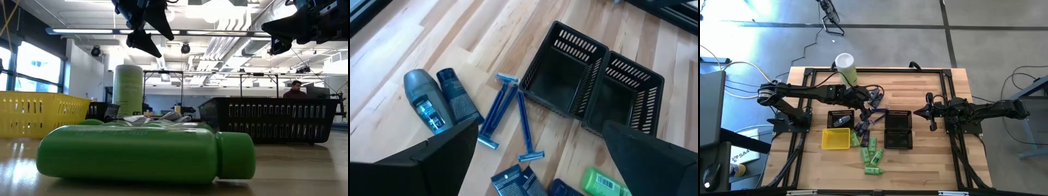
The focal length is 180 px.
Does the end effector need a leftward or rightward shift to align with the grey tube seen at (x=426, y=102)?
=> Aligning the TCP with the grey tube seen at (x=426, y=102) requires a shift to the left.
How far forward along the approach axis does the grey tube seen at (x=426, y=102) sit relative to the gripper's fingertips?
=> Along the tool axis, the grey tube seen at (x=426, y=102) sits beyond the tool tip by 131 mm.
how far left-right is the dark tube seen at (x=458, y=100) relative to the hand
=> Seen from the wrist camera, the dark tube seen at (x=458, y=100) is offset from the fingertips by 114 mm to the left.
What's the approach distance from the fingertips to the dark tube seen at (x=458, y=100)?
=> Ignoring sideways offset, the dark tube seen at (x=458, y=100) is ahead of the fingertips along the approach axis by 157 mm.
